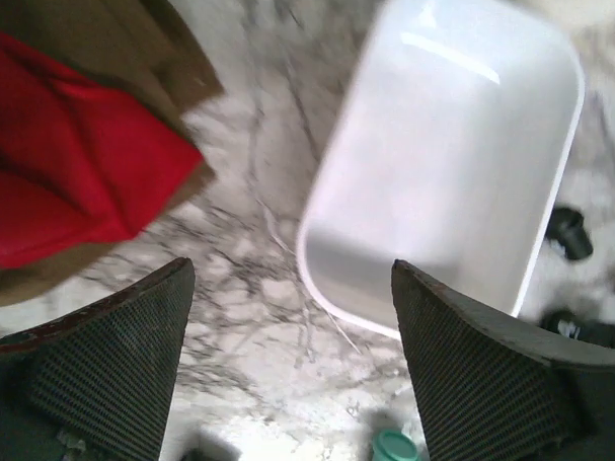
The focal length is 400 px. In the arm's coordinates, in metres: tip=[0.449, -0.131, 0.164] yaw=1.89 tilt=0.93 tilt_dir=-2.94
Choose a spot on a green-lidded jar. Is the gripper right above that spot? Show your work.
Green-lidded jar: at (391, 446)
Spot straight below the gripper: (254, 250)
Error right in the image ≈ 0.102 m
Error up in the image ≈ -0.147 m
Image right, in the arm's axes = (cos(yaw), sin(yaw)) = (cos(1.89), sin(1.89)) = (-0.314, 0.949)
Image up, in the arm's axes = (-sin(yaw), cos(yaw)) = (-0.949, -0.314)
Move = error right × image right + error up × image up = 0.102 × (-0.314, 0.949) + (-0.147) × (-0.949, -0.314) = (0.107, 0.143) m
New position = tip + move = (0.449, -0.131) + (0.107, 0.143) = (0.556, 0.012) m
Length of the move = √(0.107² + 0.143²) = 0.179 m
Lined up (within 0.02 m)? 0.179 ≥ 0.02, so no
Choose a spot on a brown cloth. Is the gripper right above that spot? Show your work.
Brown cloth: at (105, 25)
Spot straight below the gripper: (254, 250)
Error right in the image ≈ -0.101 m
Error up in the image ≈ 0.149 m
Image right, in the arm's axes = (cos(yaw), sin(yaw)) = (cos(1.89), sin(1.89)) = (-0.314, 0.949)
Image up, in the arm's axes = (-sin(yaw), cos(yaw)) = (-0.949, -0.314)
Move = error right × image right + error up × image up = -0.101 × (-0.314, 0.949) + 0.149 × (-0.949, -0.314) = (-0.110, -0.143) m
New position = tip + move = (0.449, -0.131) + (-0.110, -0.143) = (0.339, -0.274) m
Length of the move = √((-0.110)² + (-0.143)²) = 0.180 m
Lined up (within 0.02 m)? 0.180 ≥ 0.02, so no
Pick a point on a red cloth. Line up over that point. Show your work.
Red cloth: at (76, 166)
Spot straight below the gripper: (254, 250)
Error right in the image ≈ -0.118 m
Error up in the image ≈ 0.056 m
Image right, in the arm's axes = (cos(yaw), sin(yaw)) = (cos(1.89), sin(1.89)) = (-0.314, 0.949)
Image up, in the arm's axes = (-sin(yaw), cos(yaw)) = (-0.949, -0.314)
Move = error right × image right + error up × image up = -0.118 × (-0.314, 0.949) + 0.056 × (-0.949, -0.314) = (-0.016, -0.130) m
New position = tip + move = (0.449, -0.131) + (-0.016, -0.130) = (0.433, -0.261) m
Length of the move = √((-0.016)² + (-0.130)²) = 0.131 m
Lined up before moving (within 0.02 m)? 0.131 ≥ 0.02, so no
